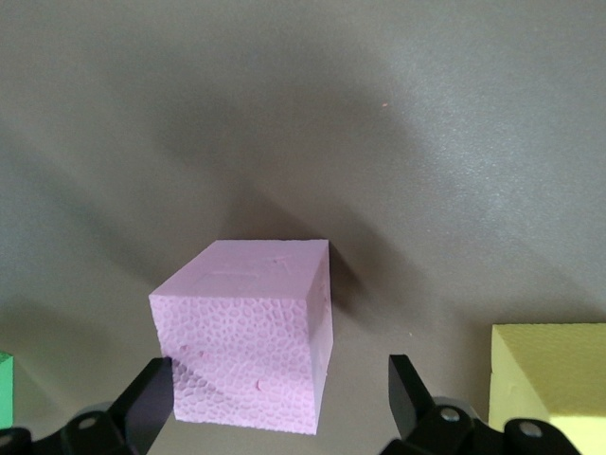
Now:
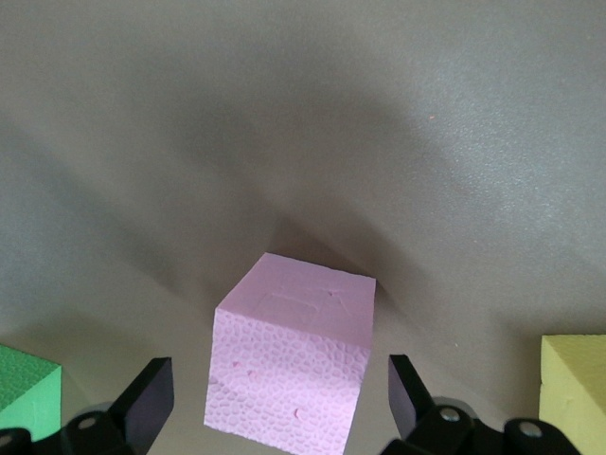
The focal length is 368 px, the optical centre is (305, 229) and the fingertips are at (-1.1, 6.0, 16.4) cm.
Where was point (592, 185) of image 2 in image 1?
[539, 176]
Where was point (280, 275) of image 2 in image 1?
[226, 255]
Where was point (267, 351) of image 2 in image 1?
[209, 327]
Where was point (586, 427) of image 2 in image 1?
[525, 411]
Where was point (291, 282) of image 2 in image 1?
[235, 259]
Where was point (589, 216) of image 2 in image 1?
[536, 207]
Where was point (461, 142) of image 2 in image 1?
[414, 131]
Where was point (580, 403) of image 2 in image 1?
[522, 388]
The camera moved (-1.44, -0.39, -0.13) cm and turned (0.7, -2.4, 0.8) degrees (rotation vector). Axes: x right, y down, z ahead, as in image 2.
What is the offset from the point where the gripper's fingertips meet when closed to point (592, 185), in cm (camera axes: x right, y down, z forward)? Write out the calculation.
Match in image 1: (539, 176)
Lens distortion: small
With the camera's turn undone = (539, 176) rotated by (-0.7, 2.4, -0.8) degrees = (560, 176)
Parallax in x = 560 - 592 = -32 px
Pixels from centre = 560 - 305 = 255 px
Depth = (focal length * move right - pixels from centre * move ahead) / parallax = (368 * (-1.44) - 255 * (-0.13)) / (-32) = (-529.92 - (-33.15)) / (-32) = -496.77 / (-32) = 15.5 cm
Right of the camera ~ 12.3 cm
Down from the camera ~ -1.9 cm
From the fingertips = (right, down, depth) - fingertips = (12.3, -1.9, 15.5) - (-1.1, 6.0, 16.4) = (13.4, -7.9, -0.9) cm
Between the fingers? no
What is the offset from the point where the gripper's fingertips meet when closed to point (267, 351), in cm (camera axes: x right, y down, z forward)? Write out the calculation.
Match in image 1: (209, 327)
Lens distortion: small
With the camera's turn undone = (209, 327) rotated by (-0.7, 2.4, -0.8) degrees = (226, 332)
Parallax in x = 226 - 267 = -41 px
Pixels from centre = 226 - 305 = -79 px
Depth = (focal length * move right - pixels from centre * move ahead) / parallax = (368 * (-1.44) - (-79) * (-0.13)) / (-41) = (-529.92 - 10.27) / (-41) = -540.19 / (-41) = 13.2 cm
Right of the camera = (x - centre x) * depth / focal length = (267 - 305) * 13.2 / 368 = -1.4 cm
Down from the camera = (y - centre y) * depth / focal length = (351 - 229) * 13.2 / 368 = 4.4 cm
From the fingertips = (right, down, depth) - fingertips = (-1.4, 4.4, 13.2) - (-1.1, 6.0, 16.4) = (-0.3, -1.6, -3.2) cm
Between the fingers? no
